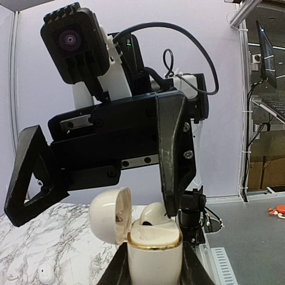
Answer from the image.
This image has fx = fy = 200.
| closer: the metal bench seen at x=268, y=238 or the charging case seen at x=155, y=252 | The charging case. |
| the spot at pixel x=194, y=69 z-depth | 28 inches. |
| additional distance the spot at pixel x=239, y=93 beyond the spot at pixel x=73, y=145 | 21 inches. |
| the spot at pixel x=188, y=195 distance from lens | 21 inches. |
